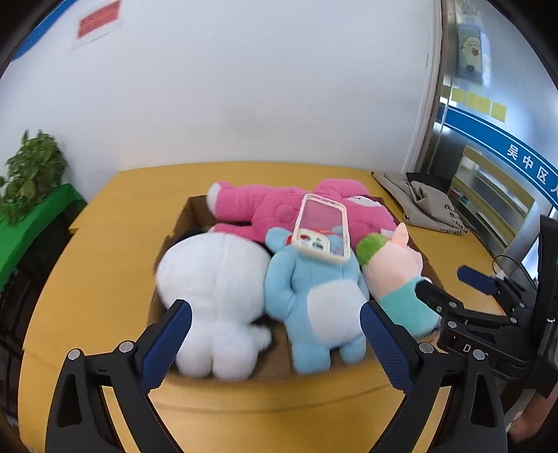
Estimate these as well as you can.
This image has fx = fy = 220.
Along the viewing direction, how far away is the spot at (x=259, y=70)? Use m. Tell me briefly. The camera is separated from the spot at (x=259, y=70) by 0.57 m.
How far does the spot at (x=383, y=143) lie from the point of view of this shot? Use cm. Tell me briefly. Measured from the camera, the spot at (x=383, y=143) is 79 cm away.
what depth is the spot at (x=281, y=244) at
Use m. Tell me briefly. The distance from the camera to the spot at (x=281, y=244) is 0.29 m.
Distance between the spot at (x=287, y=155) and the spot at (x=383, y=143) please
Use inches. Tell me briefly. The 3D distance between the spot at (x=287, y=155) and the spot at (x=383, y=143) comes to 17 in.
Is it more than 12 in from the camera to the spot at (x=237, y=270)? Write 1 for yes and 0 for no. 0
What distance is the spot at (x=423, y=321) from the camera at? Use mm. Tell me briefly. Looking through the camera, the spot at (x=423, y=321) is about 235 mm away.
